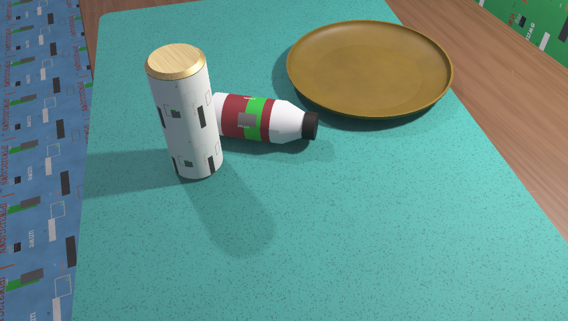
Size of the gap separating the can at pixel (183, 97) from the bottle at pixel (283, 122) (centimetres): 0.6
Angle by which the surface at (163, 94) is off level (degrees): 90
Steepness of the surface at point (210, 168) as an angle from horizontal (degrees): 90
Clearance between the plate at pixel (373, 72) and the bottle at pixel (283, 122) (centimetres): 2.1
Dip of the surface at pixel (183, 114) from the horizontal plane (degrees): 90
